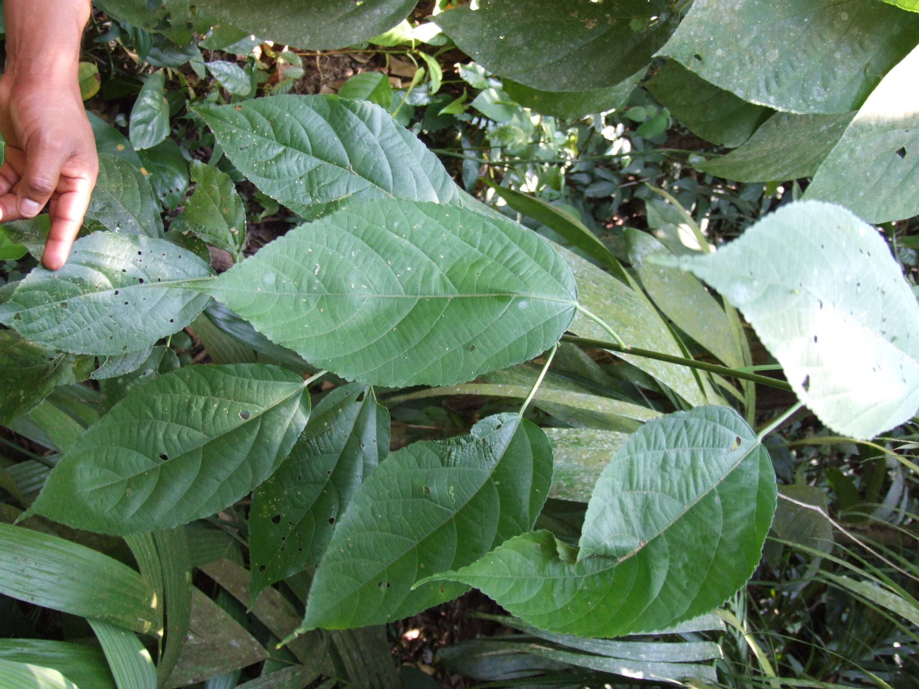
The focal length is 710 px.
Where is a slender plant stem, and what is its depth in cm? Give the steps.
Position in the image: (677, 361)
Endpoints: (562, 335), (789, 385)
Size in pixels = sqrt((789 - 562)**2 + (385 - 335)**2) = 232 px
True size ~ 17.6 cm
Depth = focal length * true size / size in pixels = 710 * 17.6 / 232 = 53.9 cm
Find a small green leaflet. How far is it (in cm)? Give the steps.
Position in the image: (405, 293)
Endpoints: (201, 288), (576, 296)
Size in pixels = sqrt((576 - 201)**2 + (296 - 288)**2) = 375 px
True size ~ 23.7 cm
Depth = focal length * true size / size in pixels = 710 * 23.7 / 375 = 44.9 cm
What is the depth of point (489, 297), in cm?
46.3
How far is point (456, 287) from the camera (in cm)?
45.9
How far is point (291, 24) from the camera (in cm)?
67.2
